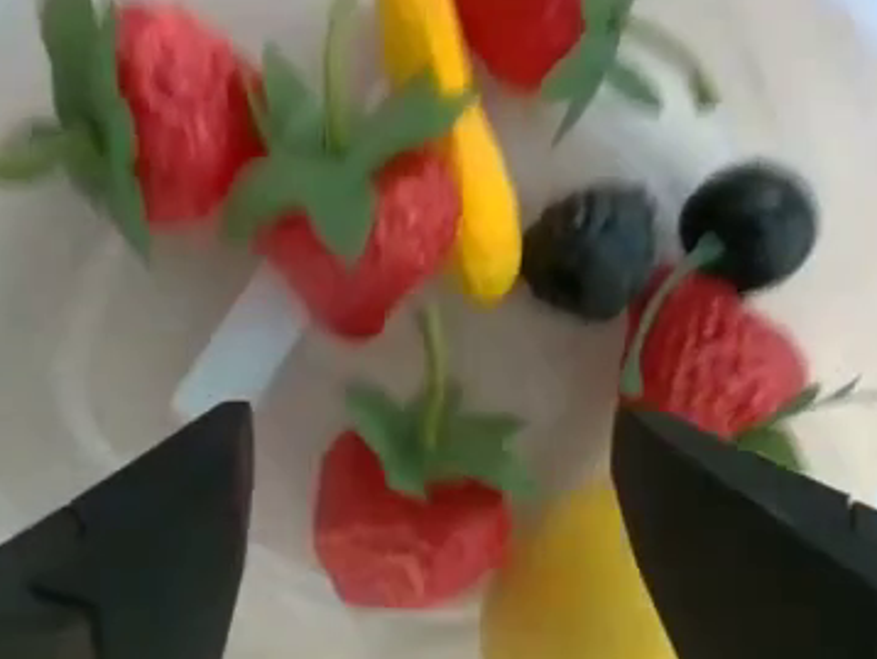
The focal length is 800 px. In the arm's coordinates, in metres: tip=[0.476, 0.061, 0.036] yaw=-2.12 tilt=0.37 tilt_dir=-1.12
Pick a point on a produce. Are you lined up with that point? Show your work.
Produce: pixel (398, 520)
Spot straight below the gripper: (409, 400)
Gap right in the image ≈ -0.005 m
Gap up in the image ≈ -0.016 m
Image right, in the arm's axes = (cos(yaw), sin(yaw)) = (cos(-2.12), sin(-2.12)) = (-0.522, -0.853)
Image up, in the arm's axes = (-sin(yaw), cos(yaw)) = (0.853, -0.522)
Move = gap right × image right + gap up × image up = -0.005 × (-0.522, -0.853) + (-0.016) × (0.853, -0.522) = (-0.011, 0.013) m
Target = tip + move = (0.476, 0.061) + (-0.011, 0.013) = (0.465, 0.074) m
Length of the move = √((-0.011)² + 0.013²) = 0.017 m
Lined up (within 0.02 m)? 0.017 < 0.02, so yes
